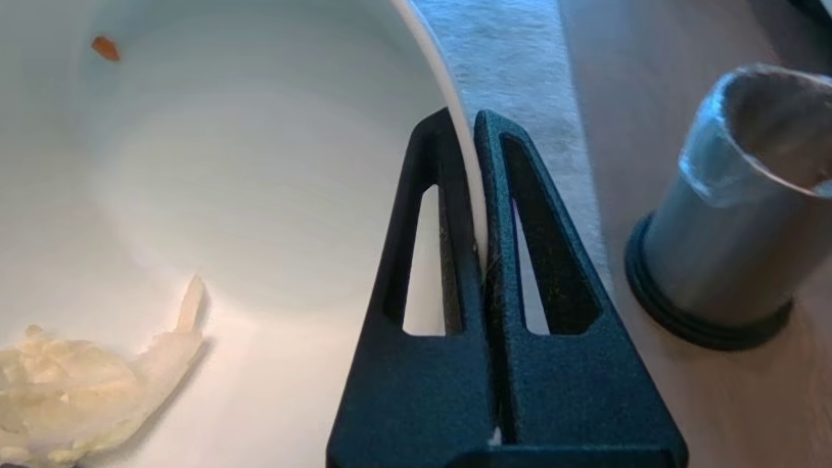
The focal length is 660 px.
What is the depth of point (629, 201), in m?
1.025
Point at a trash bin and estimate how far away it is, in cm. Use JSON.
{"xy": [767, 202], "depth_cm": 67.2}
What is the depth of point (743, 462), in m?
0.765
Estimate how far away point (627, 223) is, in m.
0.997
